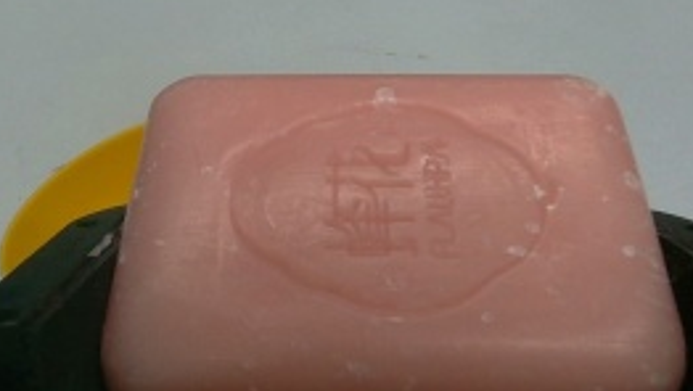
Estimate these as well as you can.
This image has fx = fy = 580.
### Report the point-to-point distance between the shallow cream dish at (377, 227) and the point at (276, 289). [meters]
No shallow cream dish in this image

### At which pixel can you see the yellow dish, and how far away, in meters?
(64, 196), 0.154 metres

